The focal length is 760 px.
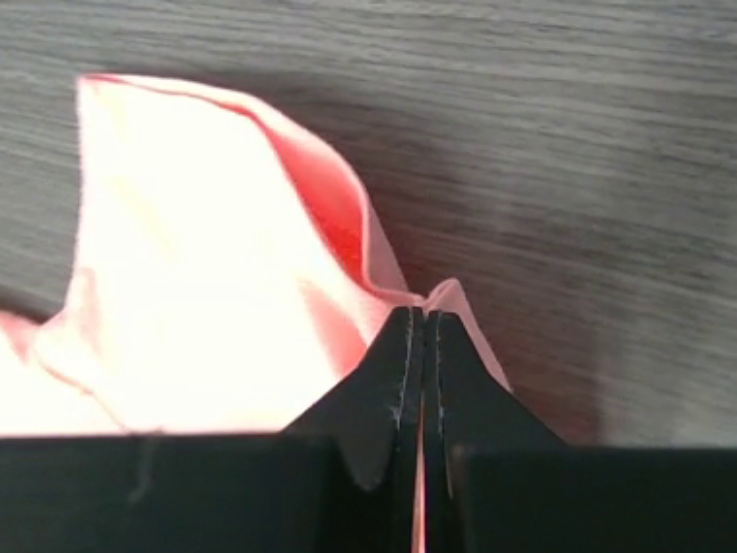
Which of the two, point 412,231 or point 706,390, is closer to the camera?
point 706,390

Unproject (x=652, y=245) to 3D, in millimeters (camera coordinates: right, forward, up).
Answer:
(64, 167, 7)

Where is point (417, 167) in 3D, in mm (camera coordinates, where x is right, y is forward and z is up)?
(13, 194, 28)

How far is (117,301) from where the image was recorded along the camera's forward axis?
24.6 cm

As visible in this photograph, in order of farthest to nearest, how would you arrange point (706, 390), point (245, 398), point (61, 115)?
point (61, 115), point (245, 398), point (706, 390)

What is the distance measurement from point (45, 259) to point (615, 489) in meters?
0.273

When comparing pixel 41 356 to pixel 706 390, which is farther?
pixel 41 356

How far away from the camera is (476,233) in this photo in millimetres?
189

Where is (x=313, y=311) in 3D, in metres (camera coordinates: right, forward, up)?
(-0.014, 0.206, -0.009)

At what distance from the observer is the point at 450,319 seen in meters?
0.137

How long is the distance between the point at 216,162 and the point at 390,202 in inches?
2.04

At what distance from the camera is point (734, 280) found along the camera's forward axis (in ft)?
0.521

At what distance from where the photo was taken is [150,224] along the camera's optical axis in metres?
0.233

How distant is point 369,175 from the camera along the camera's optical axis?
20.2cm

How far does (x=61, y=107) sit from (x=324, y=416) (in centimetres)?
20.8

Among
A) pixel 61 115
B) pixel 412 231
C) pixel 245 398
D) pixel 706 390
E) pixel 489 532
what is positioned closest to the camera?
pixel 489 532

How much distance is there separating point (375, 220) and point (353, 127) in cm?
2.9

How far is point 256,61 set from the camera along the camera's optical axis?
0.708ft

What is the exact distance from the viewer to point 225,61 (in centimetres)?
22.2

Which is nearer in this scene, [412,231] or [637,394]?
[637,394]

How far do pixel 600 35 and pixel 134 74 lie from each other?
146mm

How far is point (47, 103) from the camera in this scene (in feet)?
0.865

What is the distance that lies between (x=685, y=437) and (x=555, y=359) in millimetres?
34
